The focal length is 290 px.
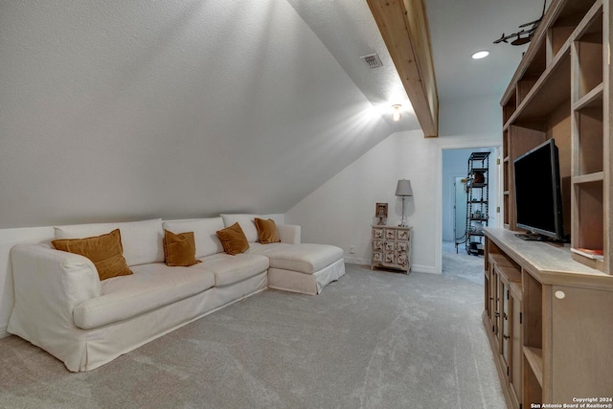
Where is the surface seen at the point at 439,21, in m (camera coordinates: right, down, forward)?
(1.07, -1.47, 2.36)

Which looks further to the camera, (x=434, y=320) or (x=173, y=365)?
(x=434, y=320)

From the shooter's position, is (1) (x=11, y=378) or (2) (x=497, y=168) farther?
(2) (x=497, y=168)

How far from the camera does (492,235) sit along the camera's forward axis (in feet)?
7.25

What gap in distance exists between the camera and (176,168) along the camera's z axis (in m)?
2.86

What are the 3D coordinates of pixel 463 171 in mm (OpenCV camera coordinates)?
(4321, -899, 8102)

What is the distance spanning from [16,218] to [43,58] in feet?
5.05

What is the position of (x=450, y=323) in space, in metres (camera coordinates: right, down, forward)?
(1.30, 1.07, 2.66)

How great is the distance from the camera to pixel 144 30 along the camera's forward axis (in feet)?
5.32

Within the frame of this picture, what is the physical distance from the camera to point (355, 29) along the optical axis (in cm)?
212

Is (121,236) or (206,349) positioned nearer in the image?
(206,349)

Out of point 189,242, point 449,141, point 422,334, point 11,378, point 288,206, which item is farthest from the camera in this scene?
point 288,206

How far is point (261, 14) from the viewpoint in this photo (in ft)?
6.22

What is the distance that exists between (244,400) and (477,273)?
13.7 feet

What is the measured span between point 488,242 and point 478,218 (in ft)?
13.5

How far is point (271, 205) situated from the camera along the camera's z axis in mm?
5133

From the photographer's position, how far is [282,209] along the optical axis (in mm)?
5605

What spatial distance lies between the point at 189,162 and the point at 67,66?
4.47ft

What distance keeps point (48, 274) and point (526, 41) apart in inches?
146

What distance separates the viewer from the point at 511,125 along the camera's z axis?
2.39m

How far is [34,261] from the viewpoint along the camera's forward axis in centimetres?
214

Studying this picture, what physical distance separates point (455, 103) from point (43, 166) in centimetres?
480

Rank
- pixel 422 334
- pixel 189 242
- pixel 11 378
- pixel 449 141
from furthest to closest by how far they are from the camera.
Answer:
pixel 449 141, pixel 189 242, pixel 422 334, pixel 11 378
